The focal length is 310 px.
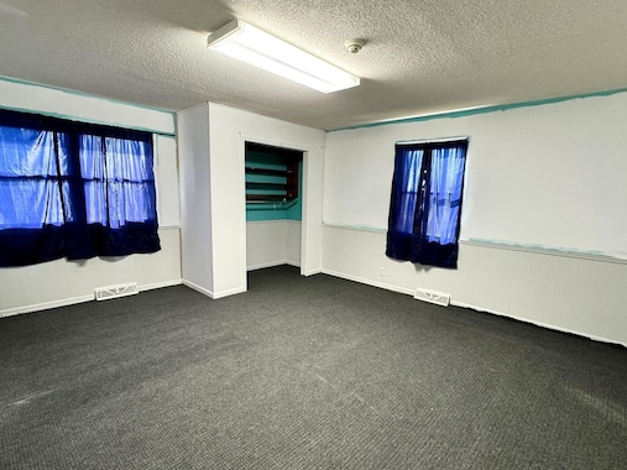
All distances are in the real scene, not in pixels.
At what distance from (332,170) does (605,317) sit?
3.88 meters

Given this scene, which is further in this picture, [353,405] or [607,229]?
[607,229]

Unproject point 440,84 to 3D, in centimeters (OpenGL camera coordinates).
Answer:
(117, 137, -285)

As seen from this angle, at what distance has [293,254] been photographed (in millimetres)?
5985

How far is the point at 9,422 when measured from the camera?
6.11ft

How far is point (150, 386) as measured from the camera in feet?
7.26

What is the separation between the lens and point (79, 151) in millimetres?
3570

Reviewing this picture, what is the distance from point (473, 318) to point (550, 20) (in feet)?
9.27

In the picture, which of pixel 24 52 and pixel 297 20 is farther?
pixel 24 52

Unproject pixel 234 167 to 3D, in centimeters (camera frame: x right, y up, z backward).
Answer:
(-98, 84, -396)

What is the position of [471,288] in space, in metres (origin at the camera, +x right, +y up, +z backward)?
(1.95, -0.67, -3.73)

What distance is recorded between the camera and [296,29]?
1.96 m

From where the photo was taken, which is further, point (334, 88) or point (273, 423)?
point (334, 88)

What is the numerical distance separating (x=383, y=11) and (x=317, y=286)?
139 inches

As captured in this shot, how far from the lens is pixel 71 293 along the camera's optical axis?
3.70 meters

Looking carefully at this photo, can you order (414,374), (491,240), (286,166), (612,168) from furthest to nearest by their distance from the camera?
1. (286,166)
2. (491,240)
3. (612,168)
4. (414,374)

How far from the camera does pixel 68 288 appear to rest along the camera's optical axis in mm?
3682

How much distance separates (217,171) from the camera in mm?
3823

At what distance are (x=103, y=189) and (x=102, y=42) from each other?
6.49 feet

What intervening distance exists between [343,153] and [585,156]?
119 inches

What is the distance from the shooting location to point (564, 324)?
312cm

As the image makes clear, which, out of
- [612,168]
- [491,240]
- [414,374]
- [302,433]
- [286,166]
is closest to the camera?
[302,433]

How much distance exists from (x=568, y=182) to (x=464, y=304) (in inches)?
67.9
